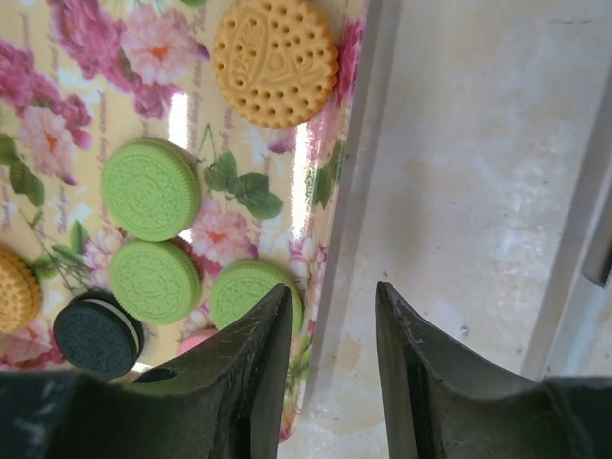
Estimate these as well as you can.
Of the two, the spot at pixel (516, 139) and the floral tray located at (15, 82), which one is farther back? The floral tray located at (15, 82), I'd say.
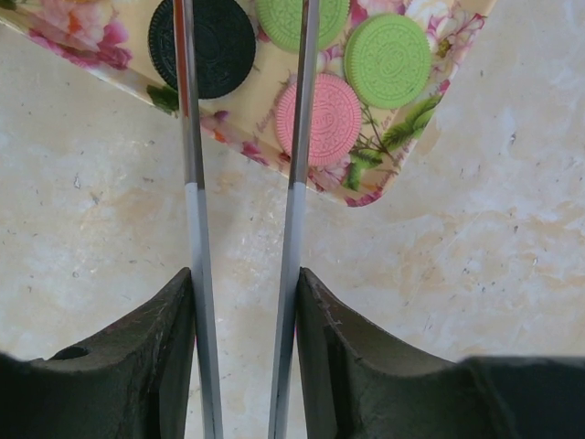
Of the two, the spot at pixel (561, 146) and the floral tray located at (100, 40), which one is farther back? The spot at pixel (561, 146), I'd say.
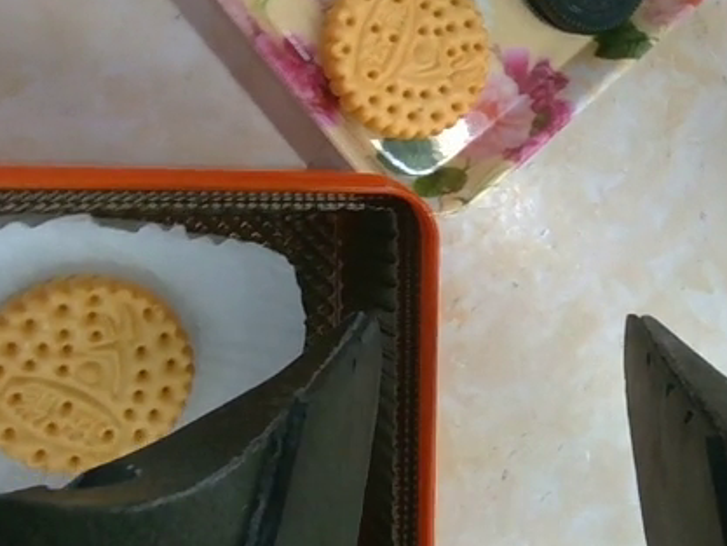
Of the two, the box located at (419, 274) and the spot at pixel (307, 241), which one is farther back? The spot at pixel (307, 241), I'd say.
